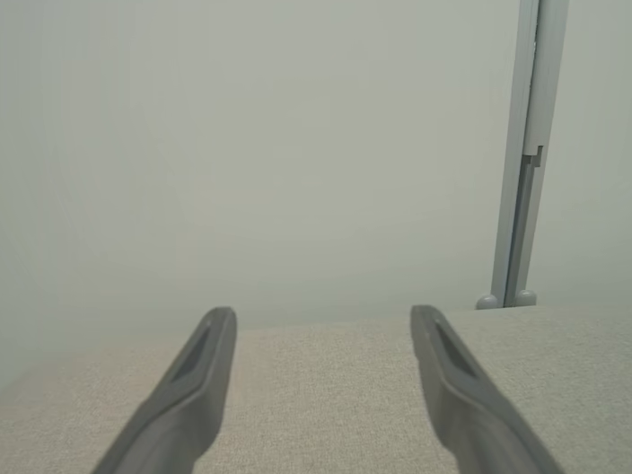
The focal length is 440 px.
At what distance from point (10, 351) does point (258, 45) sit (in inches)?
25.96

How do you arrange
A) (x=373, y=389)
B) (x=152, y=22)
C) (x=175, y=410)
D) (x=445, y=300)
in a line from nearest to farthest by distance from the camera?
(x=175, y=410)
(x=373, y=389)
(x=152, y=22)
(x=445, y=300)

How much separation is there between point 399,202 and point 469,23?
0.911ft

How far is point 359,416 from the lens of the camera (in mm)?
322

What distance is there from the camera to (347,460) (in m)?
0.28

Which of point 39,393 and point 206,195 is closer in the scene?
point 39,393

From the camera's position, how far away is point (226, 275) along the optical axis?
74.1cm

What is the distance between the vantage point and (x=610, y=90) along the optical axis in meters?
0.70

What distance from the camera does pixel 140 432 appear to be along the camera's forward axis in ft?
0.23

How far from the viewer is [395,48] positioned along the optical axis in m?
0.67

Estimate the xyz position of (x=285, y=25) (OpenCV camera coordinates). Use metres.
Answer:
(-0.043, -0.295, 0.648)

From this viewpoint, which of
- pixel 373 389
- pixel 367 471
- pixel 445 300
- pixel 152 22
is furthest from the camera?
pixel 445 300

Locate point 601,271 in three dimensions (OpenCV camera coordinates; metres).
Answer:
(0.535, 0.064, 0.791)

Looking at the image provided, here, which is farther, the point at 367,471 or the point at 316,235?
the point at 316,235

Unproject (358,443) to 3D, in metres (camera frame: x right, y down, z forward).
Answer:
(0.030, 0.147, 0.295)

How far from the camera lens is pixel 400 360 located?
1.295 feet

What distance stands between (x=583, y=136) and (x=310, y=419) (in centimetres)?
66.6

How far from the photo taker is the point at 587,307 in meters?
0.47

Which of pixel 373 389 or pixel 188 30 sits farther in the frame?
pixel 188 30

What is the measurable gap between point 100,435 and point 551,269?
30.03 inches

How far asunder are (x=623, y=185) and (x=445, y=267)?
1.103 ft

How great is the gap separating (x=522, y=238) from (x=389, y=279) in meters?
0.25

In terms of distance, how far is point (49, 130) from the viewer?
0.66 m
